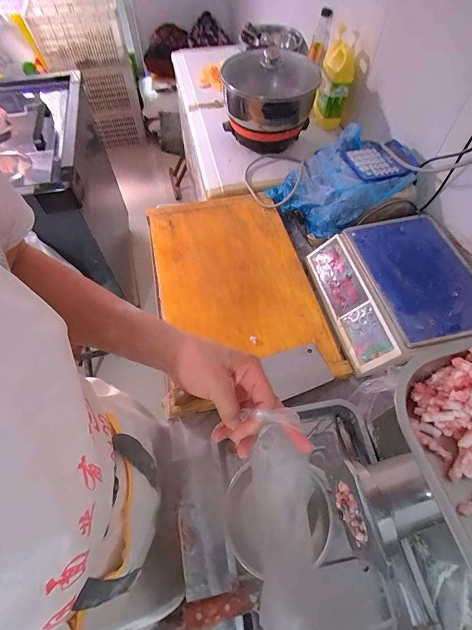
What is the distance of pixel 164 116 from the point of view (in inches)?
73.76

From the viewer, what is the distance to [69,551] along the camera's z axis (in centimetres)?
24.4

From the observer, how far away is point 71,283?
378 millimetres

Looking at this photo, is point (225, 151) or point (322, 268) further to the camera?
point (225, 151)

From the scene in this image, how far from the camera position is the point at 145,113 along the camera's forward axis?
2.429 meters

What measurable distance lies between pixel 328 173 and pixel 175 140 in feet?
4.352

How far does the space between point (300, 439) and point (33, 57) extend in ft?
6.714

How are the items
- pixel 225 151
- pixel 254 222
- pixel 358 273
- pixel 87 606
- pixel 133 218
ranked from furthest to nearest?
pixel 133 218
pixel 225 151
pixel 254 222
pixel 358 273
pixel 87 606

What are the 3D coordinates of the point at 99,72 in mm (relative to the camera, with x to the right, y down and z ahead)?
(-876, -1561, 2074)

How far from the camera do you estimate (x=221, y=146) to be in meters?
1.067

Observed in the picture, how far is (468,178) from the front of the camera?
73.0cm

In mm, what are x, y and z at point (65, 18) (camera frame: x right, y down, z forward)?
(-1034, -1797, 1958)

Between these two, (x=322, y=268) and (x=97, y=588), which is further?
(x=322, y=268)

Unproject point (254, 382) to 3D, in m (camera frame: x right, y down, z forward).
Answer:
(0.020, 0.073, 0.349)

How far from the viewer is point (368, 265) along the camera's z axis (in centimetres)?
71.6

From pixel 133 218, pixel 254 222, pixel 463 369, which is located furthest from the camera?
pixel 133 218

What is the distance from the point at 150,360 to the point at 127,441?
0.438ft

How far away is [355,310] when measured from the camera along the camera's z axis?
0.714m

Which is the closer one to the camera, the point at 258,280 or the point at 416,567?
the point at 416,567

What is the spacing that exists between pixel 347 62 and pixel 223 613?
1.330 m

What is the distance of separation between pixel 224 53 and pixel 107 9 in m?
1.188

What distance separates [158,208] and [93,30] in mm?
1873

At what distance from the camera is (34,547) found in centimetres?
20.5
